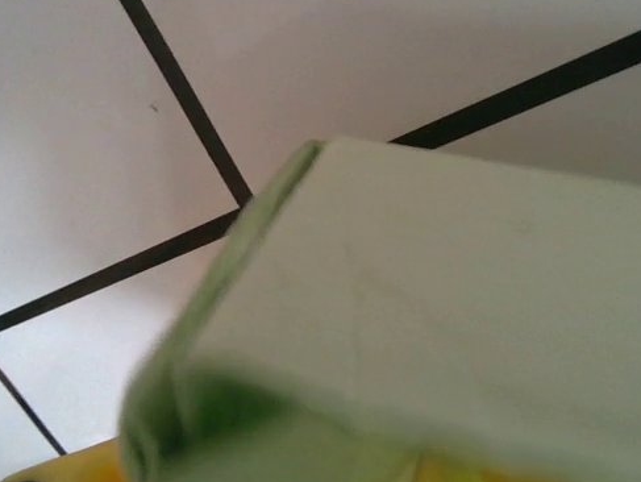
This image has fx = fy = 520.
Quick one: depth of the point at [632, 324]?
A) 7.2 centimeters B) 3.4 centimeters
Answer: A)
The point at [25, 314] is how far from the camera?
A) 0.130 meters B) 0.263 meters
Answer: A)
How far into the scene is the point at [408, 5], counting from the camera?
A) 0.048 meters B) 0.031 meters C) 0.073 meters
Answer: C)
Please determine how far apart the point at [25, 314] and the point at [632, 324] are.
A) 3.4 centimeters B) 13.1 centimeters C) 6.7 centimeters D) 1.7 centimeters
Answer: B)
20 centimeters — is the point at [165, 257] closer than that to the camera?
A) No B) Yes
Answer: B)
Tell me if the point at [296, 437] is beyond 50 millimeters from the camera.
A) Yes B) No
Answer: A)
